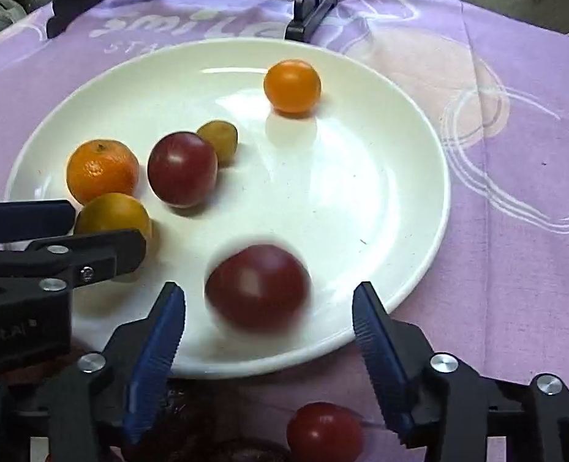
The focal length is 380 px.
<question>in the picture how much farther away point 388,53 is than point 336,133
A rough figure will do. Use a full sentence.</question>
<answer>Seen from the camera, point 388,53 lies further off than point 336,133 by about 63mm.</answer>
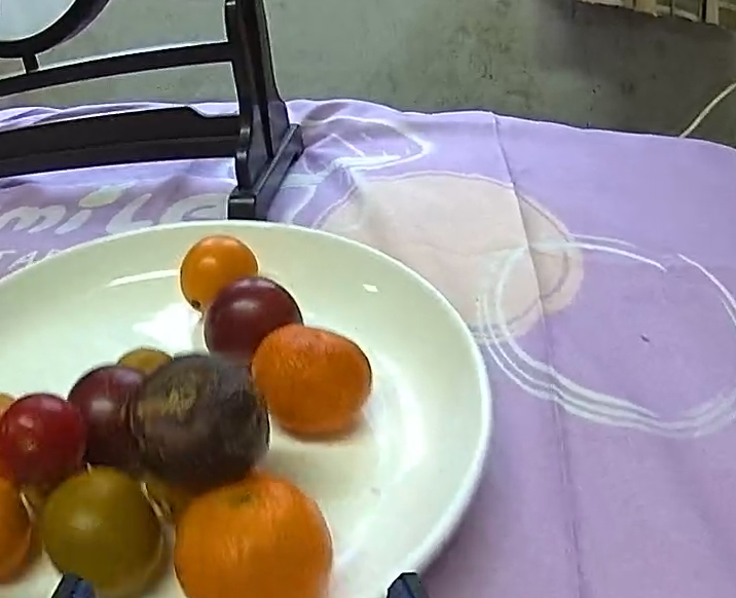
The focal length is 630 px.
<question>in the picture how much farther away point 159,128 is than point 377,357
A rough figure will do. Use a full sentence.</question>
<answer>Seen from the camera, point 159,128 lies further off than point 377,357 by about 157mm.</answer>
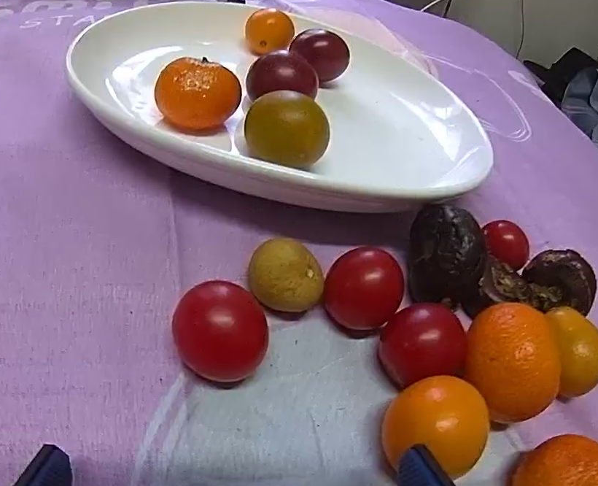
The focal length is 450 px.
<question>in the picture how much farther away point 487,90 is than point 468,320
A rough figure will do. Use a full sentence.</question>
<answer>Seen from the camera, point 487,90 lies further off than point 468,320 by about 235mm.</answer>
